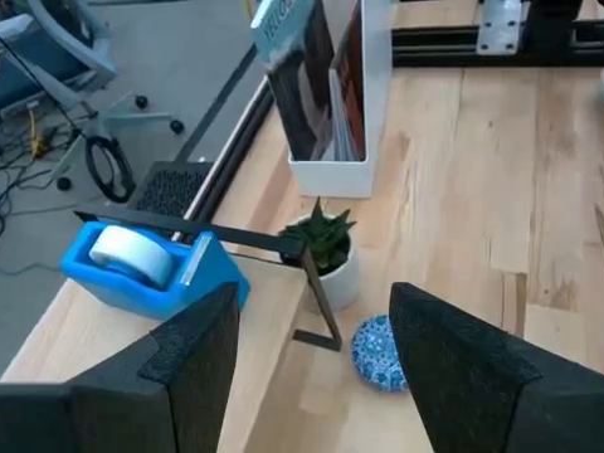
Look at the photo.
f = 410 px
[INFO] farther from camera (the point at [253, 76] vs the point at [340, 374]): The point at [253, 76]
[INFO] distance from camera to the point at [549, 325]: 14.5 in
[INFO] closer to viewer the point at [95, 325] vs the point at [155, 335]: The point at [155, 335]
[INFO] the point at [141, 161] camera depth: 76.7 in
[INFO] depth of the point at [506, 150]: 19.4 in
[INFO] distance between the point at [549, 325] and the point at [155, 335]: 15.4 in
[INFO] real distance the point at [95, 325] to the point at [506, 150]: 18.6 in
